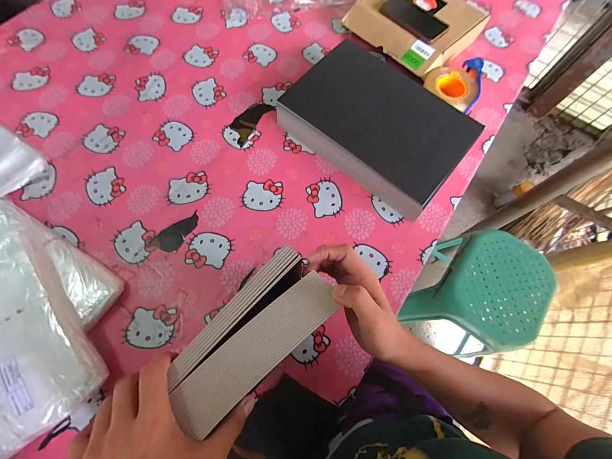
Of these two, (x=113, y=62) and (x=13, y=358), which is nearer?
(x=13, y=358)

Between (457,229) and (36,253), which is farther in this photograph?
(457,229)

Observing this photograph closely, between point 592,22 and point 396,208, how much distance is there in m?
1.079

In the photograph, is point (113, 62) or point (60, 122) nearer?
point (60, 122)

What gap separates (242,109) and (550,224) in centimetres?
156.7

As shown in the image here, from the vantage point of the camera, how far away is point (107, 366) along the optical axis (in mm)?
470

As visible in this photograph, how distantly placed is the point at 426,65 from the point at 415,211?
15.26 inches

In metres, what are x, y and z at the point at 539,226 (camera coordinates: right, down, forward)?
(1.183, -0.015, 1.431)

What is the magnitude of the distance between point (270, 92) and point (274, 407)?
0.686 m

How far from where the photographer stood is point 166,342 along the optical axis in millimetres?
494

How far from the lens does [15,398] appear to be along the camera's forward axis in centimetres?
40.8

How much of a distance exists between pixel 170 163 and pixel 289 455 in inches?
23.58

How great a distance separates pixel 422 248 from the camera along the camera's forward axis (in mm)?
573

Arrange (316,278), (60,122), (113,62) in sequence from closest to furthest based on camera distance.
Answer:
(316,278), (60,122), (113,62)

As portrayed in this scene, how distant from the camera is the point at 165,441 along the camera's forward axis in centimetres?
21.1

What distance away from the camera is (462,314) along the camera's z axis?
2.738 feet

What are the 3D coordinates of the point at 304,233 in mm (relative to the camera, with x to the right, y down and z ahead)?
(-3, 9, 577)

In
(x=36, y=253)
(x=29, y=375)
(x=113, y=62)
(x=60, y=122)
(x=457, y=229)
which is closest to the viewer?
(x=29, y=375)

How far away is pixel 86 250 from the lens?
54.7cm

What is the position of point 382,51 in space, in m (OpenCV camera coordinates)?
(0.196, -0.455, 0.726)

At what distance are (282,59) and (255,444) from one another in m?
0.846

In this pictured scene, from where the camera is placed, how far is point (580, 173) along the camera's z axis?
784 mm

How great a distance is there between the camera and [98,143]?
2.106 ft
